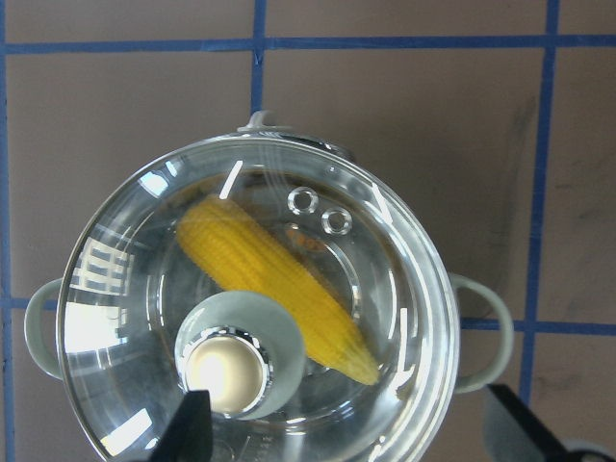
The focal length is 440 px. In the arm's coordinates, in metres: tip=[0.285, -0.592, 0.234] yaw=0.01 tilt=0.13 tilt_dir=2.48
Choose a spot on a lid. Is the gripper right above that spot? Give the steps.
Lid: at (169, 259)
Where the gripper would land: (351, 306)
Error right in the picture ≈ -0.131 m
Error up in the picture ≈ 0.037 m
Picture right, in the arm's axes = (cos(yaw), sin(yaw)) = (cos(0.01), sin(0.01)) = (1.000, 0.010)
Picture up, in the arm's axes = (-sin(yaw), cos(yaw)) = (-0.010, 1.000)
Move = error right · picture right + error up · picture up = -0.131 · (1.000, 0.010) + 0.037 · (-0.010, 1.000) = (-0.131, 0.036) m
Target = tip + move = (0.285, -0.592) + (-0.131, 0.036) = (0.154, -0.556) m
Length of the move = √((-0.131)² + 0.036²) = 0.136 m
Lined up (within 0.02 m)? 0.136 ≥ 0.02, so no
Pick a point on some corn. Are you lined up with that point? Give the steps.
Corn: at (225, 243)
Where the gripper would land: (351, 306)
Error right in the picture ≈ -0.085 m
Error up in the picture ≈ 0.050 m
Picture right, in the arm's axes = (cos(yaw), sin(yaw)) = (cos(0.01), sin(0.01)) = (1.000, 0.010)
Picture up, in the arm's axes = (-sin(yaw), cos(yaw)) = (-0.010, 1.000)
Move = error right · picture right + error up · picture up = -0.085 · (1.000, 0.010) + 0.050 · (-0.010, 1.000) = (-0.086, 0.049) m
Target = tip + move = (0.285, -0.592) + (-0.086, 0.049) = (0.199, -0.543) m
Length of the move = √((-0.086)² + 0.049²) = 0.099 m
Lined up (within 0.02 m)? 0.099 ≥ 0.02, so no
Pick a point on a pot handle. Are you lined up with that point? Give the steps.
Pot handle: at (41, 355)
Where the gripper would land: (351, 306)
Error right in the picture ≈ -0.206 m
Error up in the picture ≈ -0.024 m
Picture right, in the arm's axes = (cos(yaw), sin(yaw)) = (cos(0.01), sin(0.01)) = (1.000, 0.010)
Picture up, in the arm's axes = (-sin(yaw), cos(yaw)) = (-0.010, 1.000)
Move = error right · picture right + error up · picture up = -0.206 · (1.000, 0.010) + (-0.024) · (-0.010, 1.000) = (-0.206, -0.026) m
Target = tip + move = (0.285, -0.592) + (-0.206, -0.026) = (0.079, -0.618) m
Length of the move = √((-0.206)² + (-0.026)²) = 0.208 m
Lined up (within 0.02 m)? 0.208 ≥ 0.02, so no
